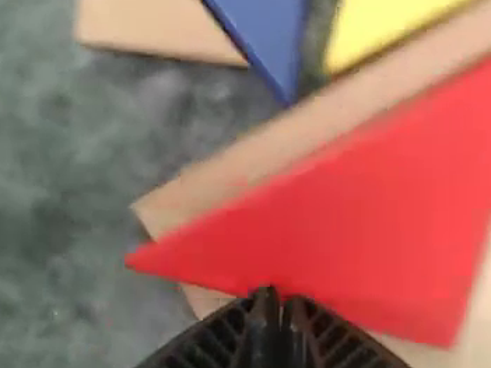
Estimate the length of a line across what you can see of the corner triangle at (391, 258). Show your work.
Physical size ≈ 4.9 cm
Edge pixels: (329, 143), (439, 346)
Size in pixels = √((439 − 329)² + (346 − 143)²) = 231 px
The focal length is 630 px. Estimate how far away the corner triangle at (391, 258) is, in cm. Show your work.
Depth = focal length × physical size / size in pixels = 630 × 4.9 / 231 = 13.4 cm
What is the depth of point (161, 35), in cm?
12.7
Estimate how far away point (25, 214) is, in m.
0.132
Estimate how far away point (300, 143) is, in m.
0.130
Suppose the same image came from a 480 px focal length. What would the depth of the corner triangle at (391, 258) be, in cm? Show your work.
Depth = focal length × physical size / size in pixels = 480 × 4.9 / 231 = 10.2 cm
